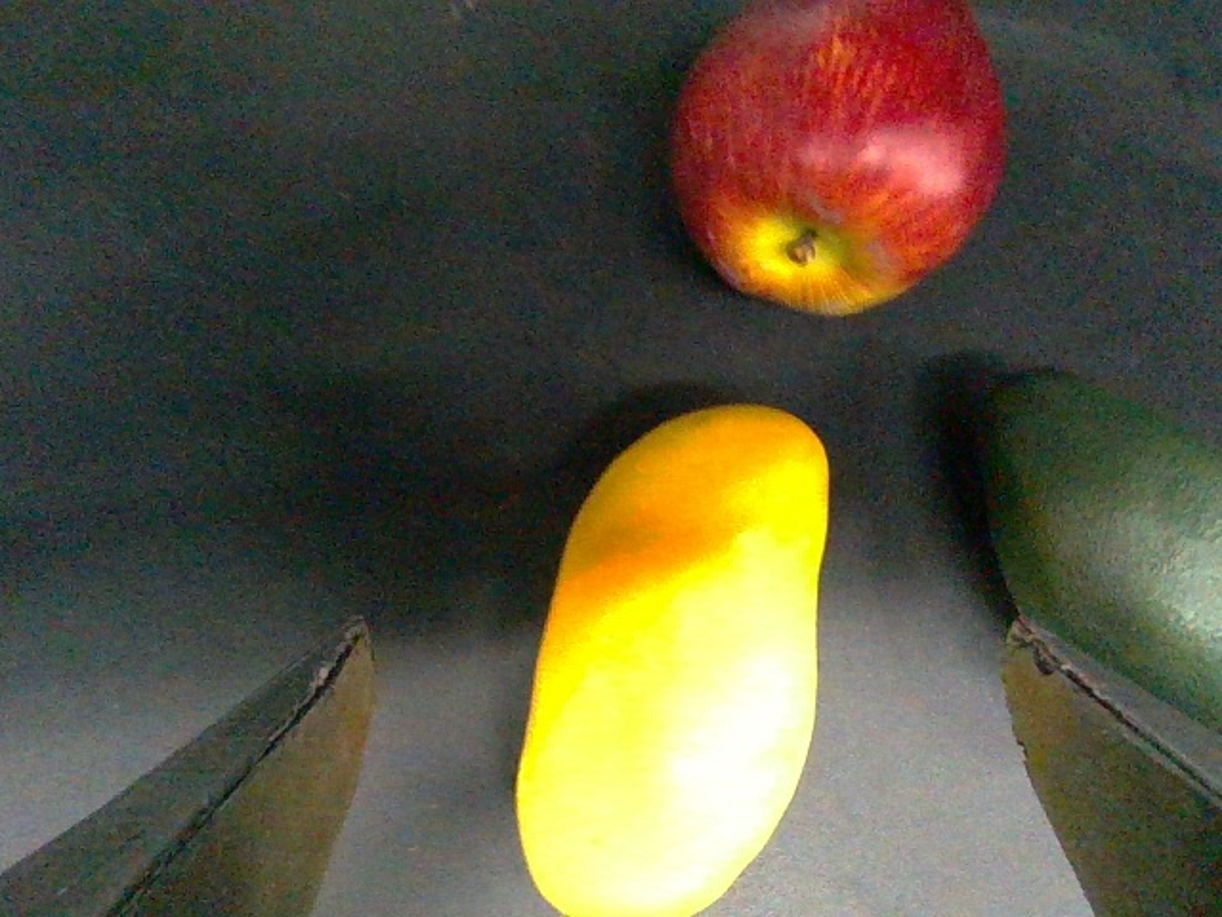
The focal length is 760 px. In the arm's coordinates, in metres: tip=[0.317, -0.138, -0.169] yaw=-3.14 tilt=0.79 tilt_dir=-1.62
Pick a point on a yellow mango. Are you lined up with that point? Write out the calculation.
Yellow mango: pixel (678, 660)
Going straight down, the gripper lands at: (641, 647)
Gap right in the picture ≈ 0.006 m
Gap up in the picture ≈ -0.002 m
Picture right, in the arm's axes = (cos(yaw), sin(yaw)) = (cos(-3.14), sin(-3.14)) = (-1.000, -0.002)
Picture up, in the arm's axes = (-sin(yaw), cos(yaw)) = (0.002, -1.000)
Move = gap right · picture right + gap up · picture up = 0.006 · (-1.000, -0.002) + (-0.002) · (0.002, -1.000) = (-0.006, 0.002) m
New position = tip + move = (0.317, -0.138) + (-0.006, 0.002) = (0.311, -0.136) m
Length of the move = √((-0.006)² + 0.002²) = 0.006 m
Lined up (within 0.02 m)? 0.006 < 0.02, so yes
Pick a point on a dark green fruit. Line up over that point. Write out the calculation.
Dark green fruit: pixel (1108, 526)
Going straight down, the gripper lands at: (641, 647)
Gap right in the picture ≈ 0.098 m
Gap up in the picture ≈ 0.027 m
Picture right, in the arm's axes = (cos(yaw), sin(yaw)) = (cos(-3.14), sin(-3.14)) = (-1.000, -0.002)
Picture up, in the arm's axes = (-sin(yaw), cos(yaw)) = (0.002, -1.000)
Move = gap right · picture right + gap up · picture up = 0.098 · (-1.000, -0.002) + 0.027 · (0.002, -1.000) = (-0.098, -0.027) m
New position = tip + move = (0.317, -0.138) + (-0.098, -0.027) = (0.219, -0.165) m
Length of the move = √((-0.098)² + (-0.027)²) = 0.102 m
Lined up before moving (within 0.02 m)? 0.102 ≥ 0.02, so no
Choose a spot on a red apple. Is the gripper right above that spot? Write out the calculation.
Red apple: pixel (841, 144)
Going straight down, the gripper lands at: (641, 647)
Gap right in the picture ≈ 0.034 m
Gap up in the picture ≈ 0.093 m
Picture right, in the arm's axes = (cos(yaw), sin(yaw)) = (cos(-3.14), sin(-3.14)) = (-1.000, -0.002)
Picture up, in the arm's axes = (-sin(yaw), cos(yaw)) = (0.002, -1.000)
Move = gap right · picture right + gap up · picture up = 0.034 · (-1.000, -0.002) + 0.093 · (0.002, -1.000) = (-0.034, -0.093) m
New position = tip + move = (0.317, -0.138) + (-0.034, -0.093) = (0.283, -0.231) m
Length of the move = √((-0.034)² + (-0.093)²) = 0.099 m
Lined up (within 0.02 m)? 0.099 ≥ 0.02, so no
